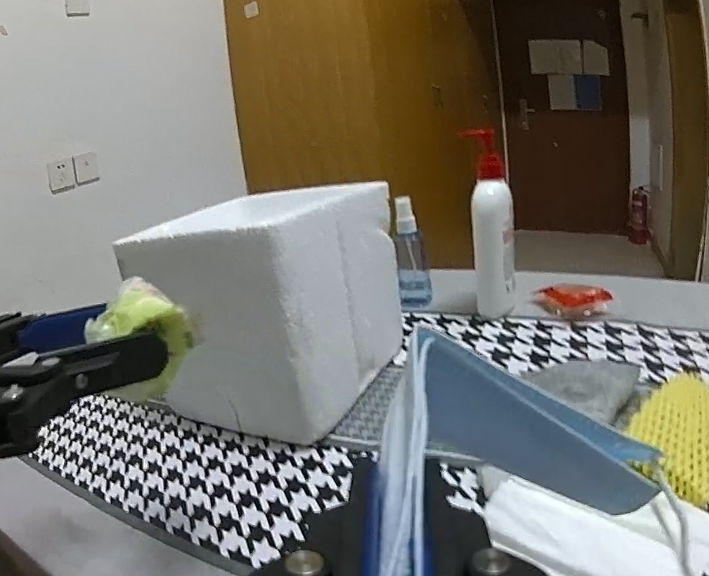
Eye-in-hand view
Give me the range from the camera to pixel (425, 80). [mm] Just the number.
1920
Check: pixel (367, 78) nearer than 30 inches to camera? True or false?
False
